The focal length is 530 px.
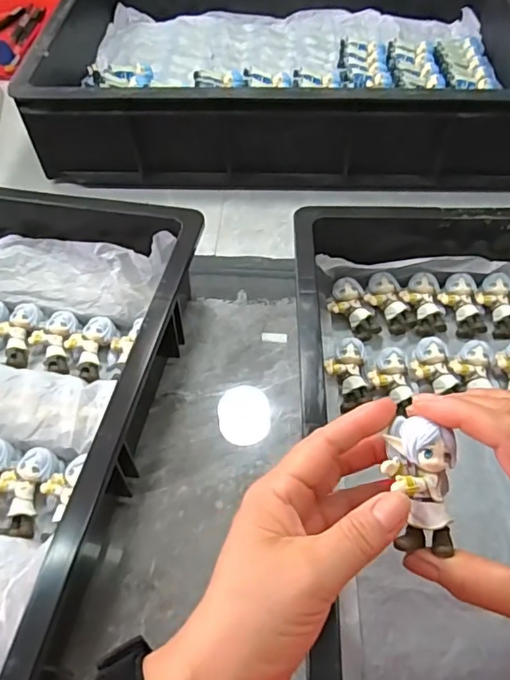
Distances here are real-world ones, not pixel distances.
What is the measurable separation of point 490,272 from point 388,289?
0.096 metres

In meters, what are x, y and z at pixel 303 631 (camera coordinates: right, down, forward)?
(0.019, 0.113, 0.211)

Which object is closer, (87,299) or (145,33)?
(87,299)

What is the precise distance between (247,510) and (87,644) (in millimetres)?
195

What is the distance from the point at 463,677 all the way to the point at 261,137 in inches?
19.39

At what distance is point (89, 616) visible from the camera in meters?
0.355

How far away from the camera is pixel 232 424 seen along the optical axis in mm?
437

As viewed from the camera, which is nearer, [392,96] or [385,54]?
[392,96]

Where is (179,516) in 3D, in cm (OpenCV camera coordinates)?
(-5.5, 13.0, 39.6)

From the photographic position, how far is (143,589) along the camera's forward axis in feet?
1.211

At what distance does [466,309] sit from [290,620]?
349mm

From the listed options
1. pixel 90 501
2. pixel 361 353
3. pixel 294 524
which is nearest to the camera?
pixel 294 524

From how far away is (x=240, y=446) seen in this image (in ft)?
1.394

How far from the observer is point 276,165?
58.3 centimetres

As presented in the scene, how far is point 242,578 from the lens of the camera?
21.4 cm

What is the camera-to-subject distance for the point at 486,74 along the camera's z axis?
64.5 cm

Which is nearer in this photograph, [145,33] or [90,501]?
[90,501]

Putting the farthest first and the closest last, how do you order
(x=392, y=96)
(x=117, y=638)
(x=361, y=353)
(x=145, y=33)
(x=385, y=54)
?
1. (x=145, y=33)
2. (x=385, y=54)
3. (x=392, y=96)
4. (x=361, y=353)
5. (x=117, y=638)

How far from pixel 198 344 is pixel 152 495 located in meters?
0.140

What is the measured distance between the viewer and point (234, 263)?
1.793ft

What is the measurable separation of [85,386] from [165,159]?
0.947 ft

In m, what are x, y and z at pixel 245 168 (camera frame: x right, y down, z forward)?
(-0.010, -0.194, 0.585)

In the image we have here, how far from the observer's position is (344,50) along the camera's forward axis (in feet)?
2.254
